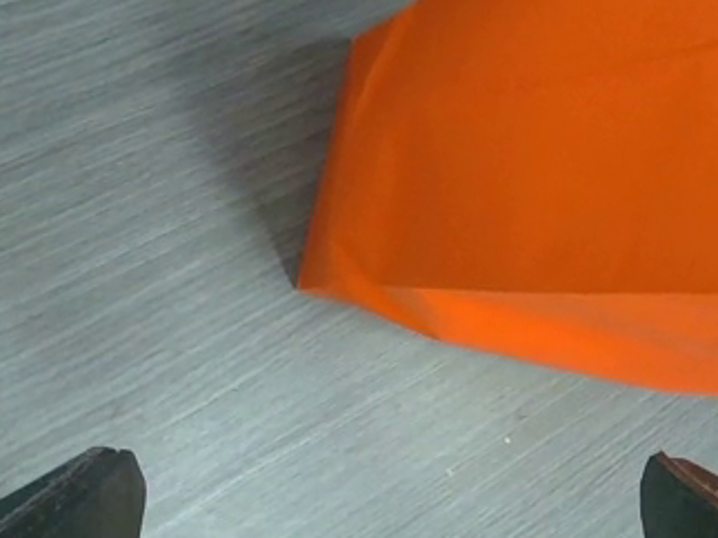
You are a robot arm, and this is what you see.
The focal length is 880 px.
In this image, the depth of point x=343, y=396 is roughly 38.4 centimetres.
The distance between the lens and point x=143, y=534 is 34.8 centimetres.
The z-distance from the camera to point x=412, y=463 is 39.8 centimetres.
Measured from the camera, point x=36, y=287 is 33.5 centimetres away.
